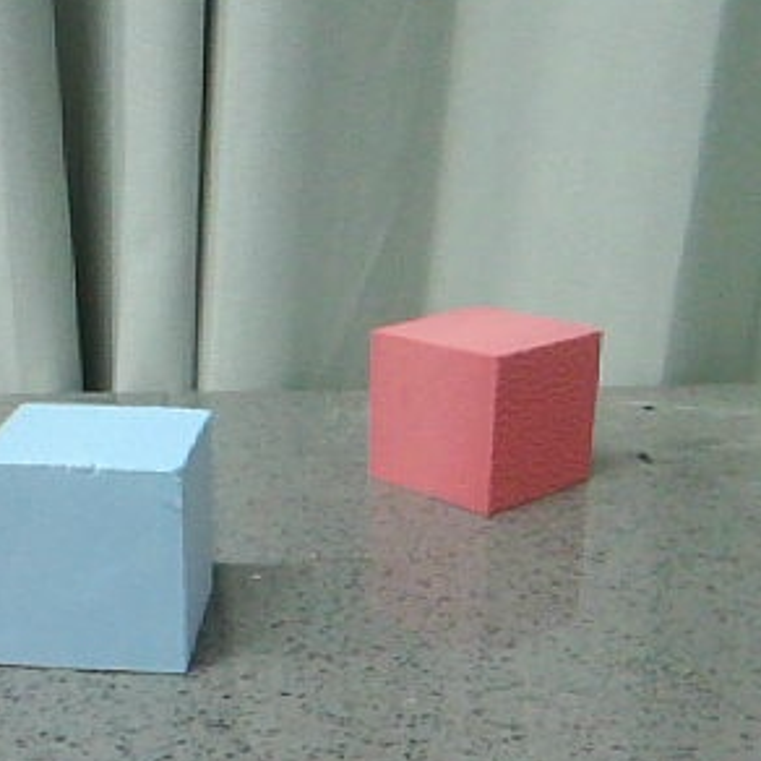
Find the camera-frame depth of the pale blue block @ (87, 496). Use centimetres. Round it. 34 cm.
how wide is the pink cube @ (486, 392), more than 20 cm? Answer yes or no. No.
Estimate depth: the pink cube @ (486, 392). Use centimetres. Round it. 45 cm.
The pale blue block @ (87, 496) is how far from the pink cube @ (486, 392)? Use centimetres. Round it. 17 cm.
